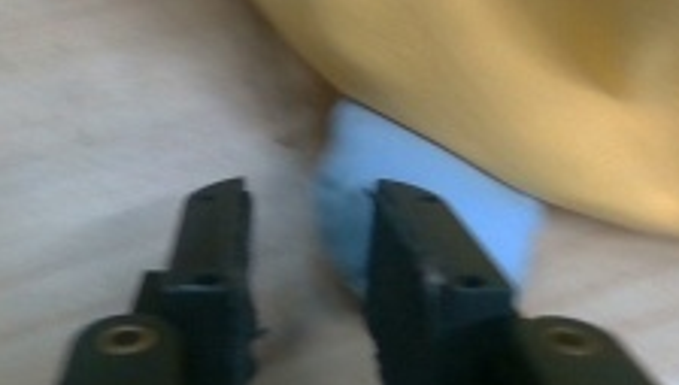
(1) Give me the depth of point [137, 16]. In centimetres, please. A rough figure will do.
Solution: 14
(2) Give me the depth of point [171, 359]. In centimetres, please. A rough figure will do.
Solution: 7
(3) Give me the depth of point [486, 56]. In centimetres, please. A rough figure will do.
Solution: 12
